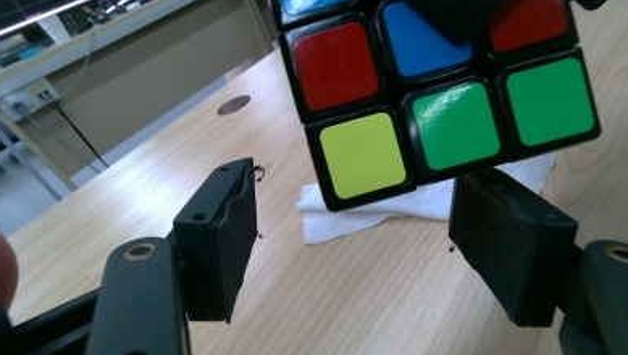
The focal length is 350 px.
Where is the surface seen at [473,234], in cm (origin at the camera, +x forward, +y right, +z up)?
(8.8, 4.0, -1.5)

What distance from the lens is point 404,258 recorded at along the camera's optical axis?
19.8 centimetres

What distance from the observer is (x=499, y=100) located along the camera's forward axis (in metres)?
0.077

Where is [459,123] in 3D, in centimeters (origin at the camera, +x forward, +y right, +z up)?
(7.8, 3.3, 1.2)

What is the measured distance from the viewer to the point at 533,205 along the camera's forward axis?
73mm

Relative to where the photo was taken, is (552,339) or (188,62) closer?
(552,339)

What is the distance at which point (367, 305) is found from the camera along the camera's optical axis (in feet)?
0.602

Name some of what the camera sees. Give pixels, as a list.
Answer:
- tissue (365, 207)

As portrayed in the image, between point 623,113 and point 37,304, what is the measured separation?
0.451 metres

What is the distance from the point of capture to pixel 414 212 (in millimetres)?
219

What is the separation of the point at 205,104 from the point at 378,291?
16.27 inches

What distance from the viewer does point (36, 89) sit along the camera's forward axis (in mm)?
1233

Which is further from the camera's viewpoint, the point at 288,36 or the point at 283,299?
the point at 283,299

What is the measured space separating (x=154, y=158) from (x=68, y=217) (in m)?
0.107

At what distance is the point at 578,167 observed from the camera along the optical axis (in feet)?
0.673

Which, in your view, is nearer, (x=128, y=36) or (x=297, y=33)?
(x=297, y=33)

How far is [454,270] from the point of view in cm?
18.2

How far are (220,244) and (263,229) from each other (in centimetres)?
18.7
